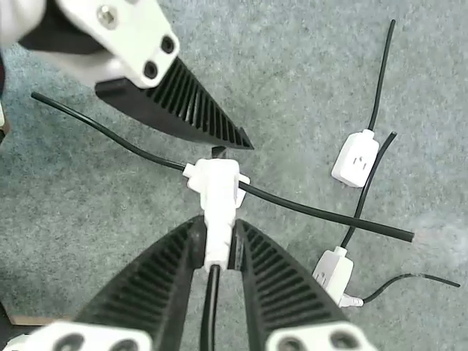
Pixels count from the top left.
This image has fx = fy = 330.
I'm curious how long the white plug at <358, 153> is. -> Looks like 2.3 inches.
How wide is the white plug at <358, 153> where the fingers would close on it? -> Around 1.3 inches across.
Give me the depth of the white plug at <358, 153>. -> Looks like 12.7 inches.
